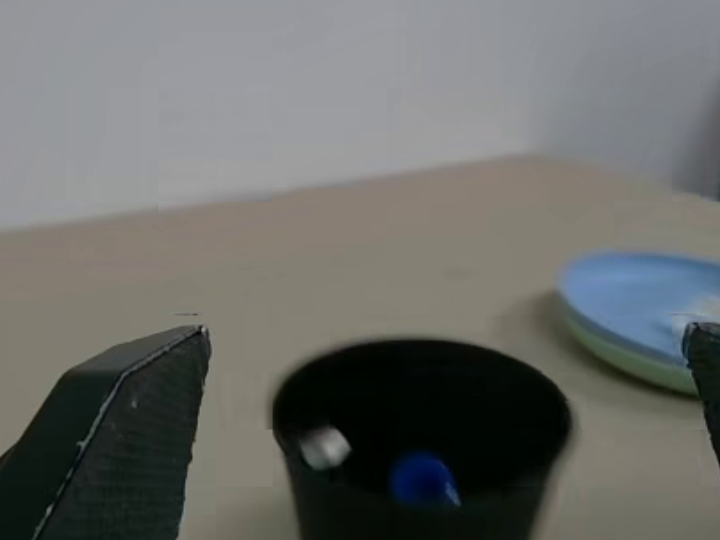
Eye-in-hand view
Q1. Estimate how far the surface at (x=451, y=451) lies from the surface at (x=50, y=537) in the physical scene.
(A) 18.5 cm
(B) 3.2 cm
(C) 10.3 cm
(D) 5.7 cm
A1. (A)

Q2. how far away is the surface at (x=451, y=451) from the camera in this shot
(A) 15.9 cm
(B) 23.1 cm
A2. (B)

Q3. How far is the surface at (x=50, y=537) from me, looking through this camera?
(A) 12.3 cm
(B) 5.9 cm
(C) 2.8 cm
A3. (B)

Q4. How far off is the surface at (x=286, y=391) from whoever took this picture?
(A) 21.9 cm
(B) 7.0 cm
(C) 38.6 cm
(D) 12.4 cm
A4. (A)

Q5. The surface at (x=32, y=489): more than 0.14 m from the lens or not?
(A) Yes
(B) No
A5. (B)

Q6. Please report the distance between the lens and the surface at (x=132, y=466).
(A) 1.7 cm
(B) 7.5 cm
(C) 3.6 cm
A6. (B)

